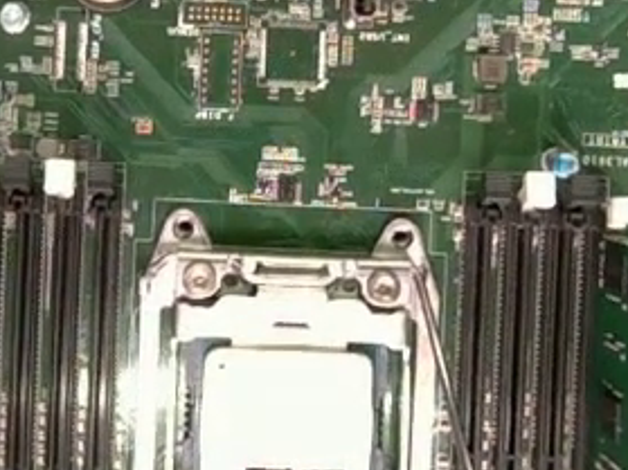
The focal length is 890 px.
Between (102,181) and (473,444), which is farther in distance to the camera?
(473,444)

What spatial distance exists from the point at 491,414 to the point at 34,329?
11.9 cm

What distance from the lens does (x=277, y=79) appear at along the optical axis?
0.227 meters

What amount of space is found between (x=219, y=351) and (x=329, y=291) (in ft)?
0.103

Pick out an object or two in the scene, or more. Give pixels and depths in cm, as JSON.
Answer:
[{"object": "cover", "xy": [275, 293], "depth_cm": 22.6}, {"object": "cpu", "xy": [284, 410], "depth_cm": 22.7}]

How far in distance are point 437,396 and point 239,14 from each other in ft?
0.362

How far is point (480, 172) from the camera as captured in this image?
0.233m

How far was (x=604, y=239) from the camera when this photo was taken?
227 mm

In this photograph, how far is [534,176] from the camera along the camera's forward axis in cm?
21.6

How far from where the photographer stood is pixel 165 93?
0.738ft

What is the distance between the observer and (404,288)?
22.9 centimetres

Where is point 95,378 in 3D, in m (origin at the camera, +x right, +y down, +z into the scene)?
(-0.056, 0.036, 0.229)

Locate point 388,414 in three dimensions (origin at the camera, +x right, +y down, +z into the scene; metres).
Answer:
(0.018, 0.045, 0.235)

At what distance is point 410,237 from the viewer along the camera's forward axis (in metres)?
0.234

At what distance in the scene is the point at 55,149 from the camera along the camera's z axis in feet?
0.729

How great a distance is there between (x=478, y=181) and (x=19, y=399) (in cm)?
13.0

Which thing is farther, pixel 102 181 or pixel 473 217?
pixel 473 217
